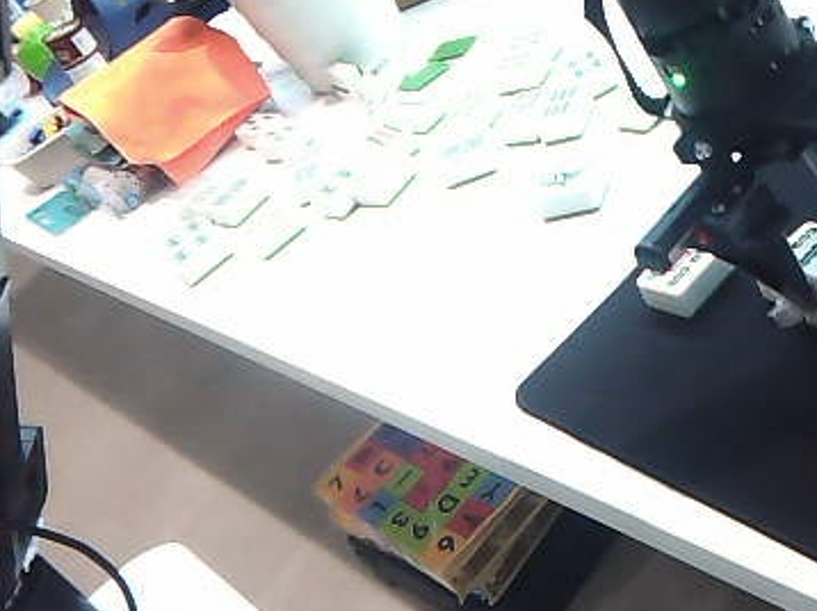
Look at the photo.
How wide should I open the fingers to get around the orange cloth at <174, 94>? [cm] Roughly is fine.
~15cm.
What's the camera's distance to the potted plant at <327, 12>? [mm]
~957mm.
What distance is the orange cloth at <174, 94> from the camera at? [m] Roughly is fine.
~0.99m.
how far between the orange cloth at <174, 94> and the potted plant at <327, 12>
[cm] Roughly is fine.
~17cm.
